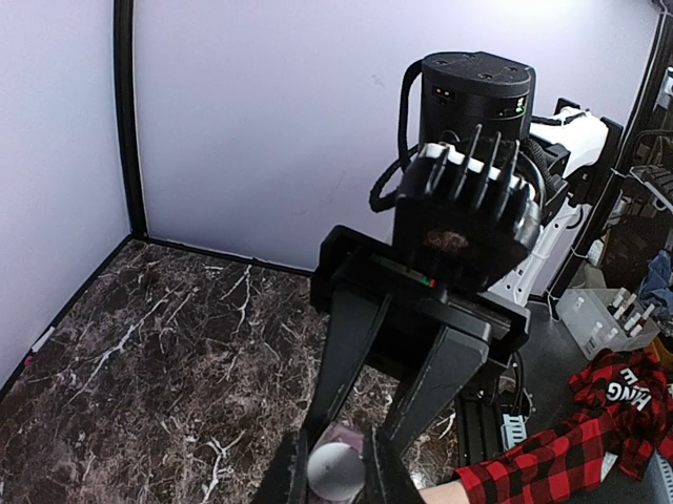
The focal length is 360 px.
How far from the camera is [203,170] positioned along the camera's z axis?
71.3 cm

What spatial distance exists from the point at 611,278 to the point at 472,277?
1.524 m

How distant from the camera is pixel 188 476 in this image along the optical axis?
1.245 ft

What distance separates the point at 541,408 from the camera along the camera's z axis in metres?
0.519

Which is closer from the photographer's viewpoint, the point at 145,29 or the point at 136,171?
the point at 145,29

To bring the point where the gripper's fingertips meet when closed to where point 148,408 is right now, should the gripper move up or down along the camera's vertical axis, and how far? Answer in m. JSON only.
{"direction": "down", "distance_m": 0.171}

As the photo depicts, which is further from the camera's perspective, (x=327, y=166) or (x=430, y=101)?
(x=327, y=166)

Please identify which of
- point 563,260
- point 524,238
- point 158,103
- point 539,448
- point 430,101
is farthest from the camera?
point 563,260

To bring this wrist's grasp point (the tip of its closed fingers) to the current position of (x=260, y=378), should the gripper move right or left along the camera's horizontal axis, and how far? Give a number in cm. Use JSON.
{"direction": "left", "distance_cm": 10.6}

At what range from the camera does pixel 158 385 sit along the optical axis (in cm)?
48.0

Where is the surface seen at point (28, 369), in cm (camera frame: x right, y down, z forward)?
(-49.6, 19.2, 43.4)

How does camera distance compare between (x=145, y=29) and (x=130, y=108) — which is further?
(x=130, y=108)

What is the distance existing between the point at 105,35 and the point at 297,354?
70.0 centimetres

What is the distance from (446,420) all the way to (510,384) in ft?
0.507

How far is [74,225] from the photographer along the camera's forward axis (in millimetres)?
581

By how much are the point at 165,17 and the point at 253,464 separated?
764 mm

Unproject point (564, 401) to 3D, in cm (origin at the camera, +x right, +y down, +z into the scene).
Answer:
(43.6, 27.3, 53.0)

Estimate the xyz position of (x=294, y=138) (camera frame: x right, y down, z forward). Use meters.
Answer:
(-0.062, -0.215, 0.649)

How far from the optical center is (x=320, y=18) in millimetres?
516

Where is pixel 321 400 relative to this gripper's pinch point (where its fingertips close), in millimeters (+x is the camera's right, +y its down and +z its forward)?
(-5, 1, 34)

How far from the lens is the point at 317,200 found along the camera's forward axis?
71.4 cm

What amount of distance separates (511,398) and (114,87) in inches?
37.99

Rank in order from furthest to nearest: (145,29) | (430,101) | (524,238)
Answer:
(145,29) > (430,101) > (524,238)

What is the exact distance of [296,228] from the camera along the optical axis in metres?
0.760

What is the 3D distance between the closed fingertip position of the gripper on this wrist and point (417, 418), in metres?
0.041

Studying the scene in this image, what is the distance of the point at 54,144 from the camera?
1.580 feet

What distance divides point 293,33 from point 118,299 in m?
0.575
